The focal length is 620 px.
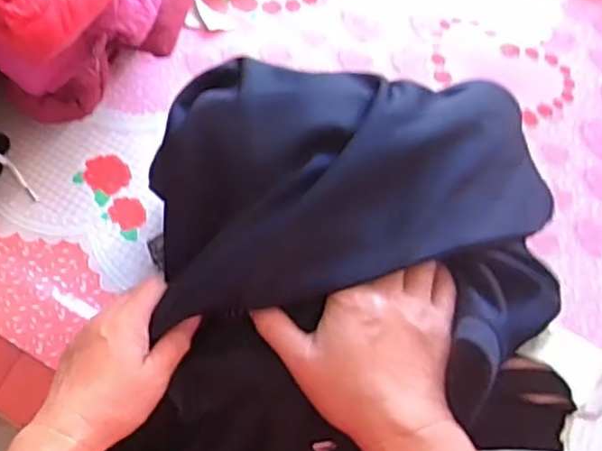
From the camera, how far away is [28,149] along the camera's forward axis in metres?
0.713

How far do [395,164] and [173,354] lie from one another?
198mm

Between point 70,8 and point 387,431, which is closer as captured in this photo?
point 387,431

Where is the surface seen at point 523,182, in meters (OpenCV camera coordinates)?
(0.154, -0.035, 0.518)

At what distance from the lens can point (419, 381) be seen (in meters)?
0.418

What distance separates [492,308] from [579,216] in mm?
473

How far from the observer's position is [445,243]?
445mm

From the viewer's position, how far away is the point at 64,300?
659 mm

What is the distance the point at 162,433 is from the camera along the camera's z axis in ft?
1.505

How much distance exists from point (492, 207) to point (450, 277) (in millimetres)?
56

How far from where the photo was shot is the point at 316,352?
41.3 cm

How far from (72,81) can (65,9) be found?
15.5 cm

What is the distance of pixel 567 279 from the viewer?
84.8 centimetres

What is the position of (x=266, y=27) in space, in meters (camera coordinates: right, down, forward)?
(-0.054, -0.276, 0.857)

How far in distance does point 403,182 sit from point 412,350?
0.355 feet

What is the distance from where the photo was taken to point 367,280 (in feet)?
1.445

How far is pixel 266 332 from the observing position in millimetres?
429

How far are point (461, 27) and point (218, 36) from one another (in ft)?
1.098

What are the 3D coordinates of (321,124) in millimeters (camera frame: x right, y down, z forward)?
(9, -71, 439)
